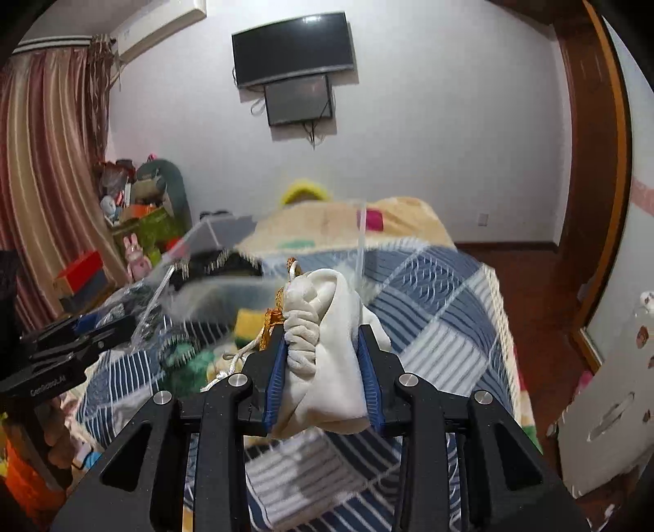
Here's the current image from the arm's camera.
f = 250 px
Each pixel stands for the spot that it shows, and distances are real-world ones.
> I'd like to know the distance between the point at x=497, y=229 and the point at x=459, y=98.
Roughly 101.9 cm in a straight line.
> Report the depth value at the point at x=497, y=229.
The point at x=497, y=229 sits about 158.6 cm away.
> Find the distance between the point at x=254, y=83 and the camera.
120.5 cm or so.
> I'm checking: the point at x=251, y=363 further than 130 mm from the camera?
No.
